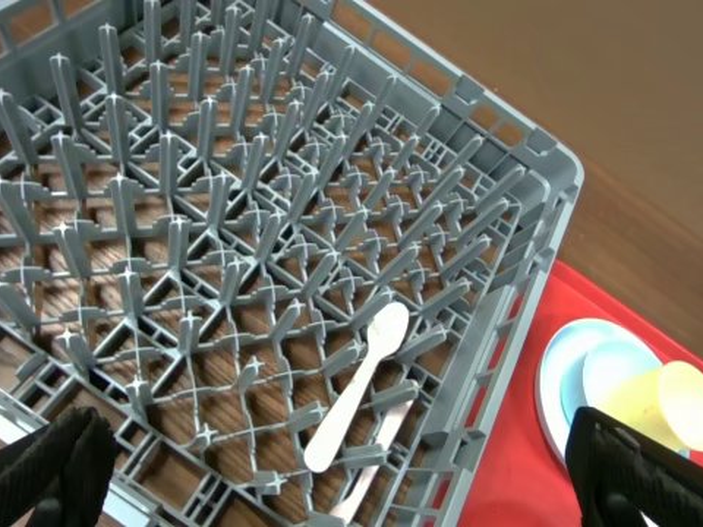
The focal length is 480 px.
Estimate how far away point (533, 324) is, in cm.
50.9
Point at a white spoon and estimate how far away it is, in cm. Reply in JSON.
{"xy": [387, 330], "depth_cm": 41.6}
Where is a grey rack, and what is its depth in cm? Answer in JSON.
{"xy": [191, 161], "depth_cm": 45.0}
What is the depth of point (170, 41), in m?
0.501
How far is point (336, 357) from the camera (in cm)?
38.1
